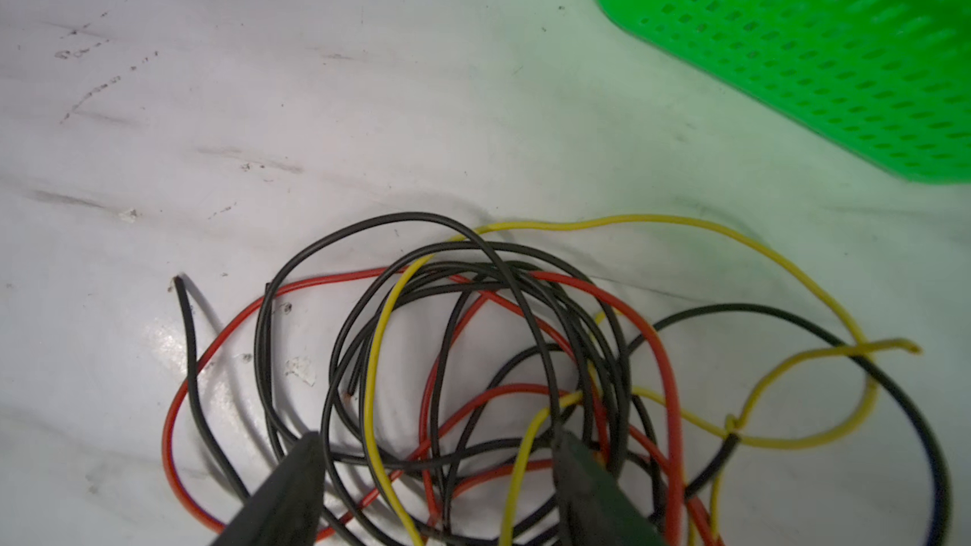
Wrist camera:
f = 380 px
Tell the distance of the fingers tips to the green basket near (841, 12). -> The gap is 6.7 inches.
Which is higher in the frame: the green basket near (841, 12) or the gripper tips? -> In the frame, the green basket near (841, 12) appears higher than the gripper tips.
